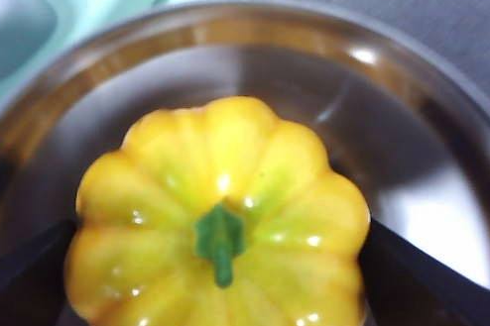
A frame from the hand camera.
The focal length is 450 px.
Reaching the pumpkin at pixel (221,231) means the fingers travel 0 cm right, 2 cm up and 3 cm back.
